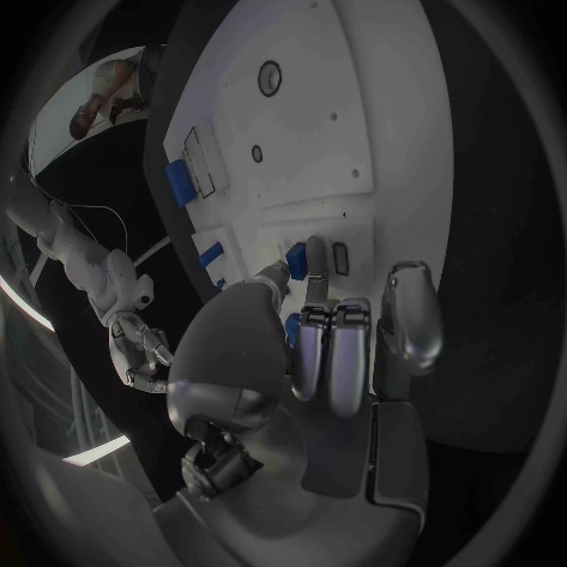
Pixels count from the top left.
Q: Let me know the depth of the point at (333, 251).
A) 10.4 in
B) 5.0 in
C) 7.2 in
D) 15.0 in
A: B
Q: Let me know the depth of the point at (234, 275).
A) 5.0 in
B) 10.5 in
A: B
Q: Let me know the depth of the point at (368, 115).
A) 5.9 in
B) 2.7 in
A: B
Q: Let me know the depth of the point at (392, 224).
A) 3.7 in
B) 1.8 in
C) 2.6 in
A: A
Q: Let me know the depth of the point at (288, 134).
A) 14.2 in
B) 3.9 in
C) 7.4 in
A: B
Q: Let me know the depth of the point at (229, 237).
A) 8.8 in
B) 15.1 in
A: A
